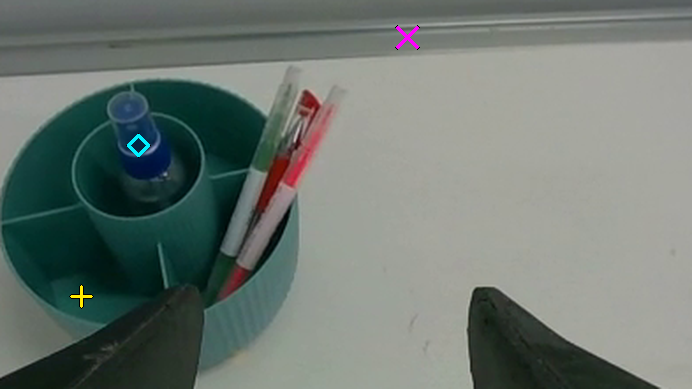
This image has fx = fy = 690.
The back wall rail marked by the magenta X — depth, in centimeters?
about 55.5 centimeters

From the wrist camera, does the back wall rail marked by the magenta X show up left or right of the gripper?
right

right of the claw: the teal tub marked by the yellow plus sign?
no

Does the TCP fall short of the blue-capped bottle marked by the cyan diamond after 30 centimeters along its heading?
no

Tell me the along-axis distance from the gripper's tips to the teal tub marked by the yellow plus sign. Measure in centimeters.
about 13.3 centimeters

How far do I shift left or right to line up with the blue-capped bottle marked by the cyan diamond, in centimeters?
left: 9.1 centimeters

